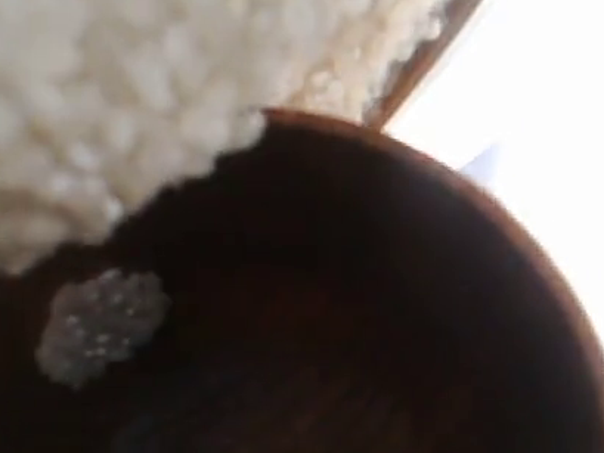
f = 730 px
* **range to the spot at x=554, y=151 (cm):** 59.5
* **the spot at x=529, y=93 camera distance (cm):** 30.5
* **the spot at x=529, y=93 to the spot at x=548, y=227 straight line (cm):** 29.7
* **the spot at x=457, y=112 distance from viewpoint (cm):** 26.4
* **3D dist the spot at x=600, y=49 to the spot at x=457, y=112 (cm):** 10.2
